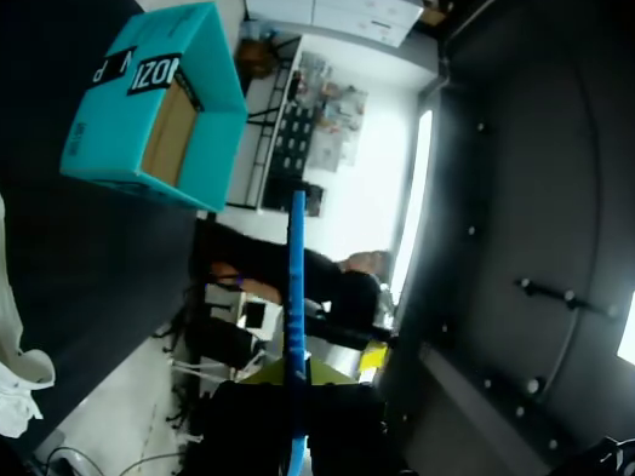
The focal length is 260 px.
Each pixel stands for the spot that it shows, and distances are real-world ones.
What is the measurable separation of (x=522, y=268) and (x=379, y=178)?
2.059 m

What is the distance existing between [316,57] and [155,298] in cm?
347.5

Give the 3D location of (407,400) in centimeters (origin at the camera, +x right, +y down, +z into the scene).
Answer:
(136.0, 232.0, 301.6)

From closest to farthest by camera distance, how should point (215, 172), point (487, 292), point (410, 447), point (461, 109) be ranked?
point (215, 172) < point (487, 292) < point (410, 447) < point (461, 109)

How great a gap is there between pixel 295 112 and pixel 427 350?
316.0 cm

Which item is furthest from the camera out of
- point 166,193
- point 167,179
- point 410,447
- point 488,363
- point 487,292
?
point 410,447

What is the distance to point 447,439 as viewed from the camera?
2.017m

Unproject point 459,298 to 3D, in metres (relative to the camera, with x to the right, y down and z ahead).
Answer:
(1.816, 0.724, 2.824)

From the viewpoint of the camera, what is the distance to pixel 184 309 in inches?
94.14

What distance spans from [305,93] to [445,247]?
2.613 m

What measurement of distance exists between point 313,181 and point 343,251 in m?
0.943

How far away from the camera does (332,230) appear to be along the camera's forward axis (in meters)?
3.144

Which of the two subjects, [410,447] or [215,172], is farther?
[410,447]

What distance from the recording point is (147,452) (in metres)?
1.445

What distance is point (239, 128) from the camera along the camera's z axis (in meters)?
0.612

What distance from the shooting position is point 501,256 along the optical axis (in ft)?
7.471

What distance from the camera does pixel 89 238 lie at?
0.297 m

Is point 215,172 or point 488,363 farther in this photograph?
point 488,363

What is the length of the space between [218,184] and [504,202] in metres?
2.960

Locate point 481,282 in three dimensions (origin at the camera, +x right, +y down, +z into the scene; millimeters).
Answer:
(1919, 473, 2508)

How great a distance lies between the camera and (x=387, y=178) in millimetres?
3246

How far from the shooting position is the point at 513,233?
214.7 cm

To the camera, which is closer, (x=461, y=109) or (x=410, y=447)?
(x=410, y=447)
